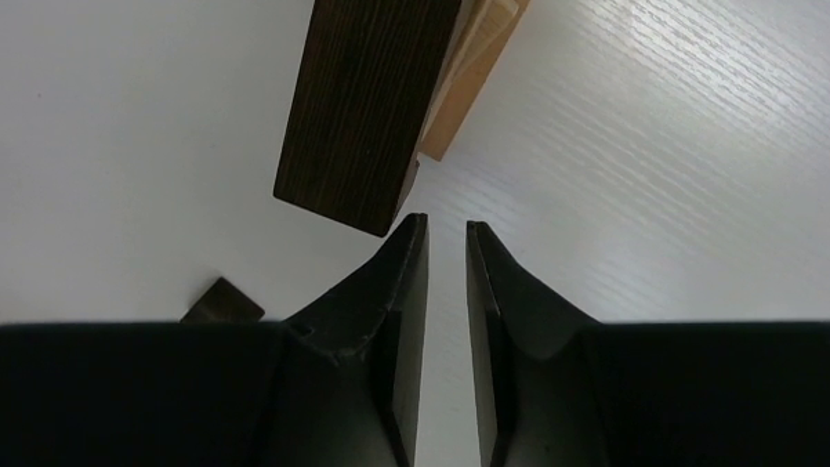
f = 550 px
Is the small dark brown block at (223, 304) to your left, gripper-wise? Reply YES or NO. -> YES.
What depth would a depth sensor at the camera report for the small dark brown block at (223, 304)? -> 27.2 cm.
